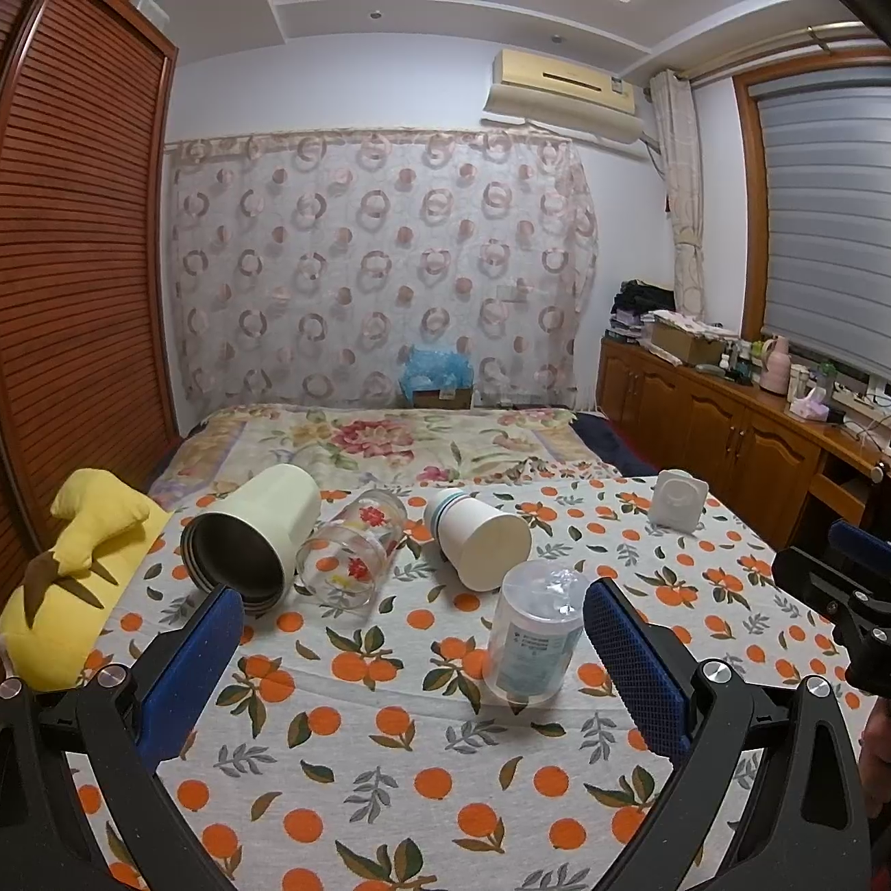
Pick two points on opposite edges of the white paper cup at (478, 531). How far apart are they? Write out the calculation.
Actual size ≈ 6.0 cm
Edges: (444, 555), (505, 513)
Apparent size = sqrt((505 - 444)^2 + (555 - 513)^2) = 74 px
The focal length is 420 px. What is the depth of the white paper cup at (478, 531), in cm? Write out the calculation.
Depth = focal length * actual size / apparent size = 420 * 6.0 / 74 = 34.1 cm
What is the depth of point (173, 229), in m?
1.740
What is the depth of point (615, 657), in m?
0.088
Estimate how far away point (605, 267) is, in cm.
207.6
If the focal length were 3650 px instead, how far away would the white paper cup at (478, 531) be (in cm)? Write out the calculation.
Depth = focal length * actual size / apparent size = 3650 * 6.0 / 74 = 295.9 cm
